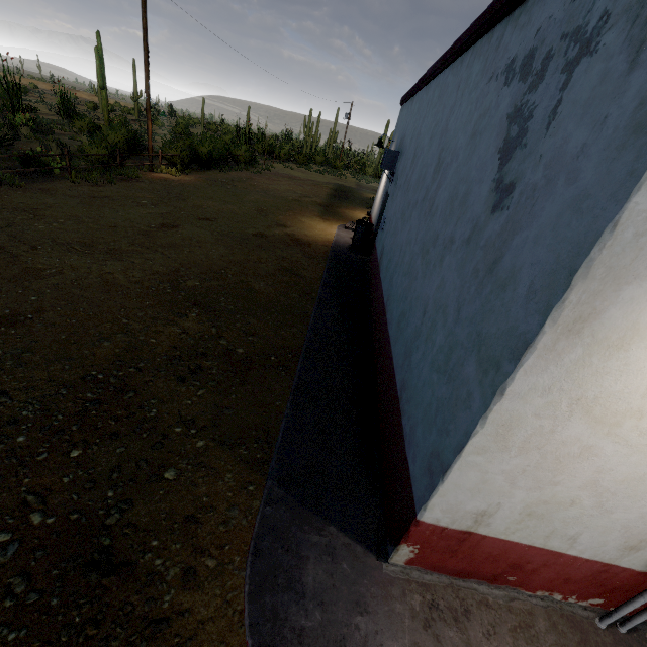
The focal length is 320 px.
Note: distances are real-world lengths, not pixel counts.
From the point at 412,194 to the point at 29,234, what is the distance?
8521 mm

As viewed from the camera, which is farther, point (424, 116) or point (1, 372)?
point (424, 116)

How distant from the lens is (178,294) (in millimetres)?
6453

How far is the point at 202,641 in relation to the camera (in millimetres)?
2385

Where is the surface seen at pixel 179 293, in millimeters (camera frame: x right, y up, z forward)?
(-2891, 598, 6492)

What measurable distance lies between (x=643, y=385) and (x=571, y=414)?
0.40m

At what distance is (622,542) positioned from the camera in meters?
2.59

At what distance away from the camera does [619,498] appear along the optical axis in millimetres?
2348

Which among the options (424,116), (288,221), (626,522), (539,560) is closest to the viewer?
(626,522)

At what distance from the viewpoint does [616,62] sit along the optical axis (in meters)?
1.71

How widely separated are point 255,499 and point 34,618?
1.73 meters

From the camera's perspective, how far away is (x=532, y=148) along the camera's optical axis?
2.32 metres

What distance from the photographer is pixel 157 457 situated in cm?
353

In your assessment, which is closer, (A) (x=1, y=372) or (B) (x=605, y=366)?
(B) (x=605, y=366)

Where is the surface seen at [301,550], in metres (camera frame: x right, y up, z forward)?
(-0.20, -2.12, 3.03)

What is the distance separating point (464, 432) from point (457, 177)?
2966 millimetres

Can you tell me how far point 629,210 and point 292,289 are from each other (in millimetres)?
6722

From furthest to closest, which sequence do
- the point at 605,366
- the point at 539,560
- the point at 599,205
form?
the point at 539,560 > the point at 605,366 > the point at 599,205

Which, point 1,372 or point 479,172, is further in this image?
point 1,372

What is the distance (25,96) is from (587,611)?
93281 millimetres

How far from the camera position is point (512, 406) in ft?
6.68

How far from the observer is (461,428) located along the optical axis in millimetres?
2354

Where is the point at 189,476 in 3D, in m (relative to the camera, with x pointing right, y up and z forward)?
(-1.41, -1.62, 3.42)
